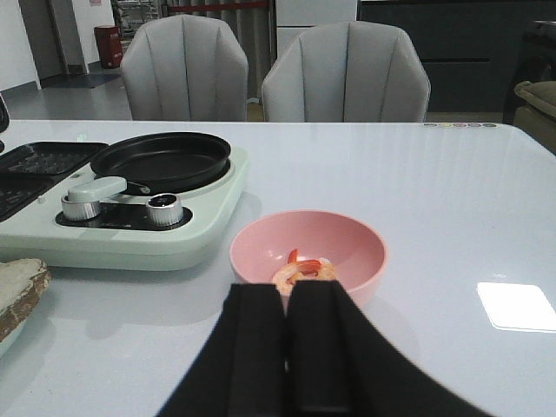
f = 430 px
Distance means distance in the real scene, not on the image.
### How far is the spot at (x=53, y=168) located from the spot at (x=47, y=344)? Reply in plain English.
I get 27 cm.

### I need the actual distance from the spot at (x=239, y=49) to the spot at (x=173, y=92), not the on-screen one. Reply in plain English.
I'd say 32 cm.

### what depth is the spot at (x=173, y=92) at
Reply in plain English.
Depth: 174 cm.

### Depth to the spot at (x=376, y=121), please. Reply in plain English.
127 cm from the camera.

### Between the spot at (x=373, y=57) and the spot at (x=47, y=344), what's closest to the camera? Reply in plain English.
The closer one is the spot at (x=47, y=344).

### From the camera, how far is the spot at (x=53, y=168)? Reply in plain English.
Depth: 54 cm.

### Say the depth of the spot at (x=313, y=148). Reply in plain English.
Maybe 74 cm.

